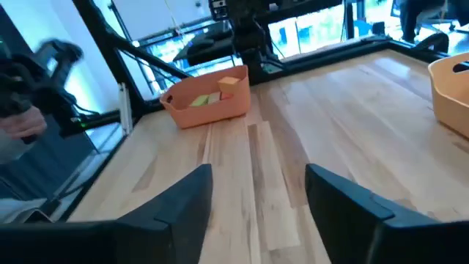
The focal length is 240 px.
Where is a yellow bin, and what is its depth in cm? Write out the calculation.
Location: (451, 87)
Endpoints: (448, 57), (448, 127)
Size in pixels = 127 − 57 = 70 px
Real size ≈ 10.0 cm
Depth = focal length × real size / size in pixels = 240 × 10.0 / 70 = 34.3 cm
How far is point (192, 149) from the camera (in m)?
0.476
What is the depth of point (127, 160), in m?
0.506
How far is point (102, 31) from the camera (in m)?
0.594
